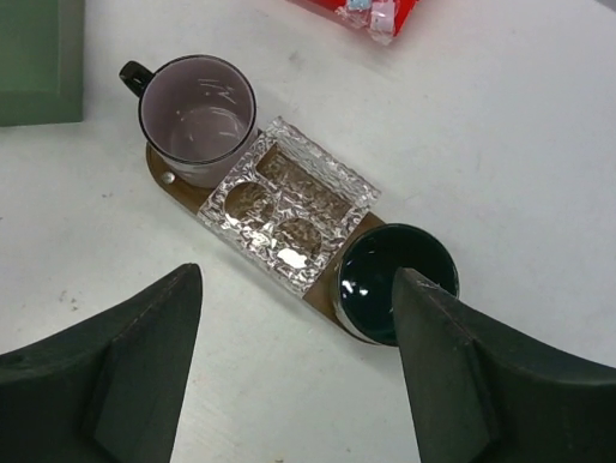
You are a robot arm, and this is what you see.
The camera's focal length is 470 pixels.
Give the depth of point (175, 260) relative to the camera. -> 0.445 m
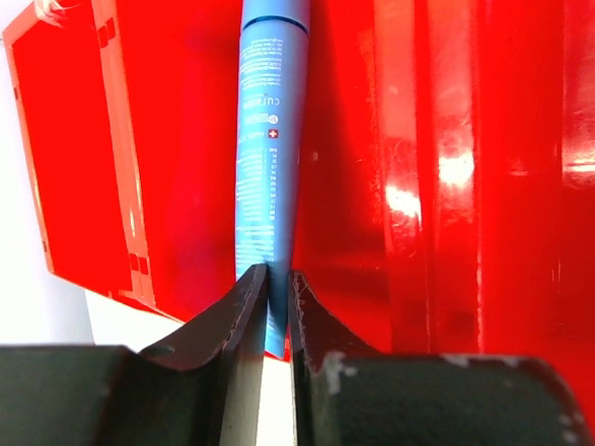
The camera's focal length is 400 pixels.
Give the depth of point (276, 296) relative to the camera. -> 0.113 m
